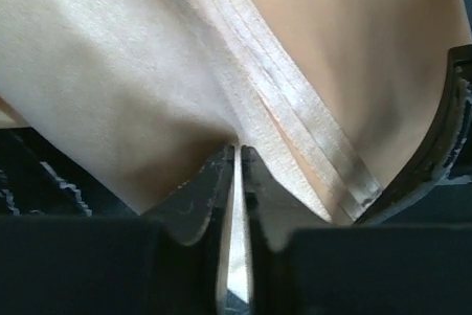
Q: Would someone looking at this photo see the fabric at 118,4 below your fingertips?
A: no
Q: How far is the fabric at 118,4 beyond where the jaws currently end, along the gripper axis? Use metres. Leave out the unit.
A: 0.009
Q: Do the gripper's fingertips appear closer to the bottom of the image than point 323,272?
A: no
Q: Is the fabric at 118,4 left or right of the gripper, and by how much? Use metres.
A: left: 0.032
